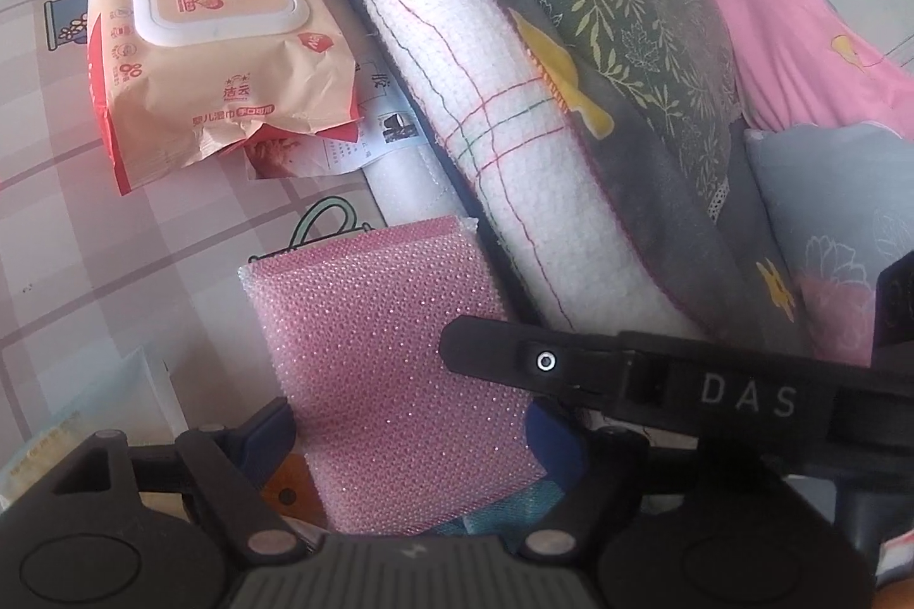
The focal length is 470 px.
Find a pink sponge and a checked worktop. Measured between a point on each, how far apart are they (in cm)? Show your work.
Pink sponge: pixel (389, 370), depth ≈ 14.8 cm
Checked worktop: pixel (29, 256), depth ≈ 15.3 cm
Difference across the image ≈ 16.2 cm
Depth difference = 15.3 - 14.8 = 0.5 cm
Straight-line distance = sqrt(difference across the image^2 + depth difference^2) = sqrt(16.2^2 + 0.5^2) = 16.2 cm
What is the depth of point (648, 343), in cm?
8.7
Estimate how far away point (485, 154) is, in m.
0.189
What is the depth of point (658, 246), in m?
0.187
